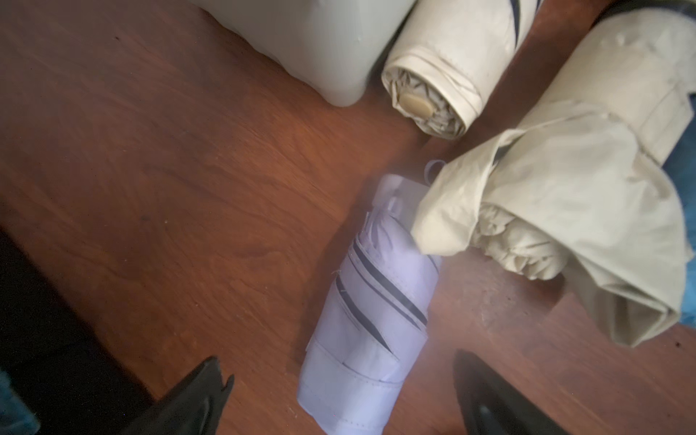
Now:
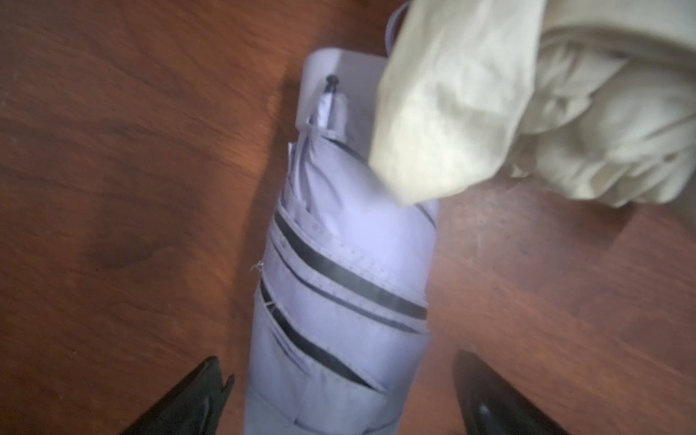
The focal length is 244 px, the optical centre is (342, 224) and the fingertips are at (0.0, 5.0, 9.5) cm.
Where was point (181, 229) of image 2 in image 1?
[288, 243]
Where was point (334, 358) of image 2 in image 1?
[373, 327]
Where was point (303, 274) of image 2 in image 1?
[367, 277]
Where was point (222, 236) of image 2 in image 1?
[311, 252]
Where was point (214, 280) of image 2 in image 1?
[298, 278]
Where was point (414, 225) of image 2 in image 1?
[426, 267]
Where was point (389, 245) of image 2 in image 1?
[412, 274]
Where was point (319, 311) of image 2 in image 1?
[371, 298]
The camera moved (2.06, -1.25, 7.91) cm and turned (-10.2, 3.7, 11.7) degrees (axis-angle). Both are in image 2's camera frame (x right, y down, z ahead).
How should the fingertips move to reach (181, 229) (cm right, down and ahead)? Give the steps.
In image 1: (288, 243)
Lens distortion: small
With the camera's turn undone = (288, 243) rotated by (10.2, -3.7, -11.7) degrees = (272, 212)
Disparity in x = 272 - 181 = 91 px
Pixels from centre = 272 - 342 = -70 px
Depth = (focal length · move right - pixels from centre · move ahead) / disparity = (244 · 2.06 - (-70) · 7.91) / 91 = (502.64 - (-553.7)) / 91 = 1056.34 / 91 = 11.6 cm
Right of the camera = (x - centre x) · depth / focal length = (181 - 342) · 11.6 / 244 = -7.7 cm
Down from the camera = (y - centre y) · depth / focal length = (229 - 224) · 11.6 / 244 = 0.2 cm
From the fingertips = (right, down, depth) - fingertips = (-7.7, 0.2, 11.6) - (0.0, 5.0, 9.5) = (-7.7, -4.8, 2.1) cm
Between the fingers? no
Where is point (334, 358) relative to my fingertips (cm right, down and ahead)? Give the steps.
In image 1: (373, 327)
Lens distortion: small
With the camera's turn undone = (373, 327) rotated by (10.2, -3.7, -11.7) degrees = (371, 272)
Disparity in y = 272 - 358 = -86 px
Pixels from centre = 272 - 224 = 48 px
Depth = (focal length · move down - pixels from centre · move ahead) / disparity = (244 · (-1.25) - 48 · 7.91) / (-86) = (-305 - 379.68) / (-86) = -684.68 / (-86) = 8.0 cm
Right of the camera ≈ -0.3 cm
Down from the camera ≈ 4.1 cm
From the fingertips = (right, down, depth) - fingertips = (-0.3, 4.1, 8.0) - (0.0, 5.0, 9.5) = (-0.3, -0.9, -1.5) cm
Between the fingers? maybe
